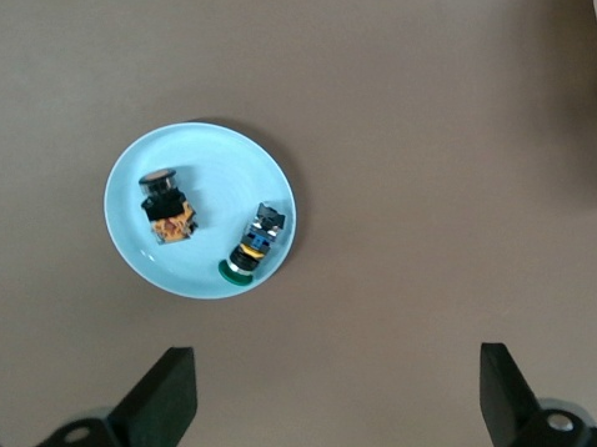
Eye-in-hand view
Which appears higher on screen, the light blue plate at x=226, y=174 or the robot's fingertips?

the light blue plate at x=226, y=174

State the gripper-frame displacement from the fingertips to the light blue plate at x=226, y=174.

134 millimetres to the left, 33 millimetres up, 321 millimetres forward

